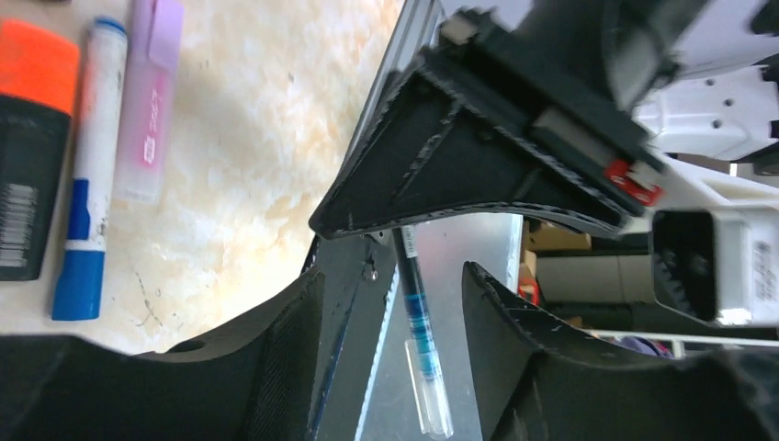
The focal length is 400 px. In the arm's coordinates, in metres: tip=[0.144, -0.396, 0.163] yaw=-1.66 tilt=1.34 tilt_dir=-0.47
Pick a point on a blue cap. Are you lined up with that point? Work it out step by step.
Blue cap: at (79, 284)
Going straight down, the gripper lands at: (181, 289)
Gap right in the picture ≈ -0.055 m
Gap up in the picture ≈ -0.003 m
Picture right, in the arm's axes = (cos(yaw), sin(yaw)) = (cos(-1.66), sin(-1.66)) = (-0.089, -0.996)
Picture up, in the arm's axes = (-sin(yaw), cos(yaw)) = (0.996, -0.089)
Move = gap right × picture right + gap up × picture up = -0.055 × (-0.089, -0.996) + (-0.003) × (0.996, -0.089) = (0.002, 0.055) m
Target = tip + move = (0.144, -0.396) + (0.002, 0.055) = (0.146, -0.341) m
Distance to move = √(0.002² + 0.055²) = 0.055 m
Lined up (within 0.02 m)? 0.055 ≥ 0.02, so no
